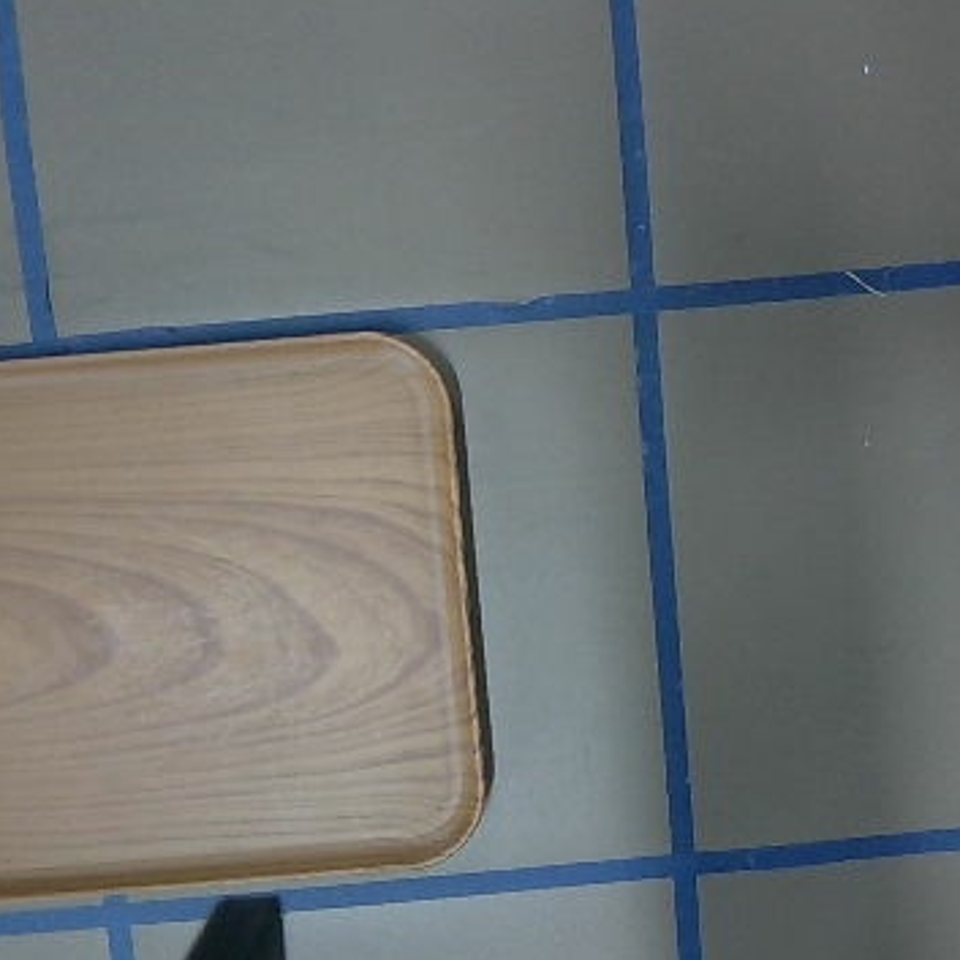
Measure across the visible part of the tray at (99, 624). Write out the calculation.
Physical size: about 22.5 cm
Edge pixels: (63, 360), (105, 891)
Size in the image = sqrt((105 - 63)^2 + (891 - 360)^2) = 533 px
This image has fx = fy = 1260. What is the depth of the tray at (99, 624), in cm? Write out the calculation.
Distance = focal length * physical size / size in the image = 1260 * 22.5 / 533 = 53.2 cm
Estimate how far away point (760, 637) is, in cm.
53.2
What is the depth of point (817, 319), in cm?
51.8
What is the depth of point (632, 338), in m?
0.517
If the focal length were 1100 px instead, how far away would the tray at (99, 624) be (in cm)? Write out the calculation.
Distance = focal length * physical size / size in the image = 1100 * 22.5 / 533 = 46.4 cm
